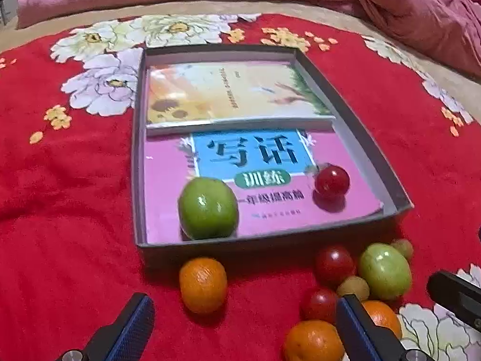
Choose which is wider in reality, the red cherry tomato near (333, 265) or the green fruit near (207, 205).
the green fruit
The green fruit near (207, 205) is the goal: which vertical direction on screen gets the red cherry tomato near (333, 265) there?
up
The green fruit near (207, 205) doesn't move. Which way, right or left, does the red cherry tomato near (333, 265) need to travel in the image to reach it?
left
